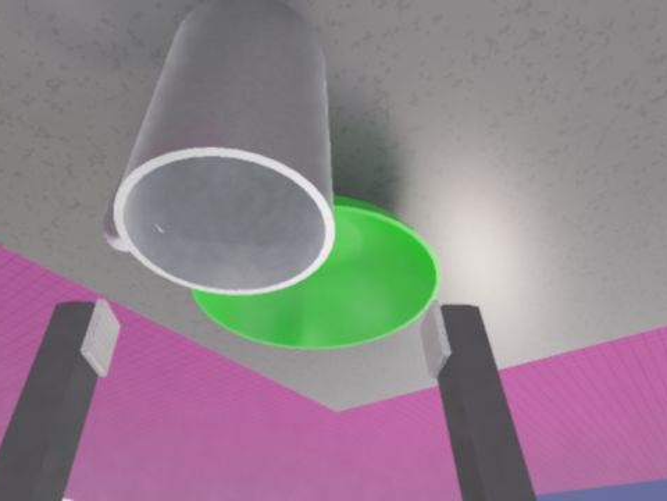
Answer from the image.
camera depth of the mug at x=245, y=110	5.7 inches
3D distance between the bowl at x=345, y=288 and the mug at x=245, y=110	9.3 inches
est. distance the point at x=619, y=100 to the point at x=196, y=368	75.8 inches
range delta the point at x=562, y=404 minus the point at x=630, y=2	84.2 inches
range delta the point at x=574, y=373 minus the point at x=198, y=59	74.9 inches
distance from camera to the bowl at x=345, y=288	14.4 inches
distance camera to the point at x=29, y=272	53.6 inches
